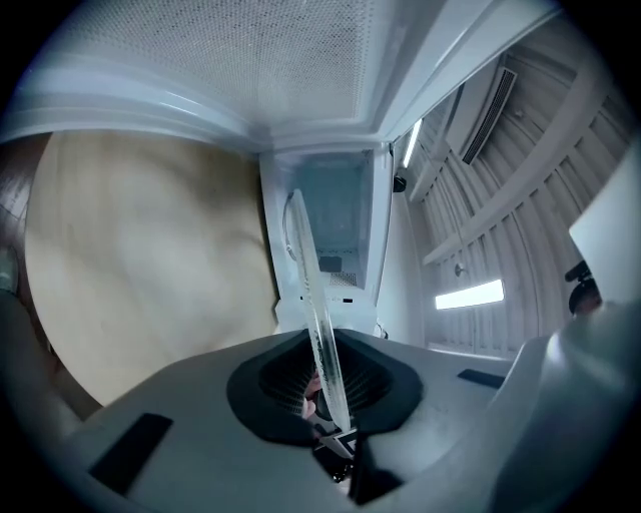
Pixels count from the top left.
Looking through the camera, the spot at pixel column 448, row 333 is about 85in away.
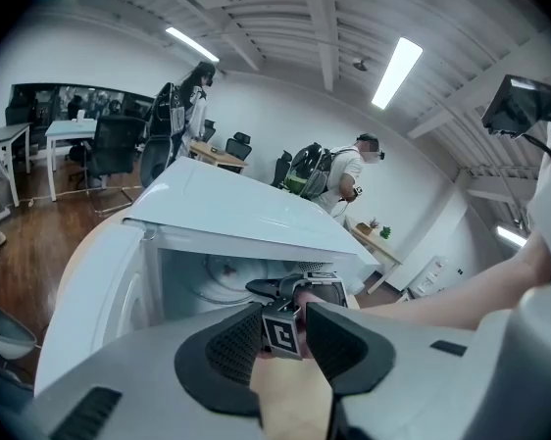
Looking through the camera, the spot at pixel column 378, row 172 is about 91in away.
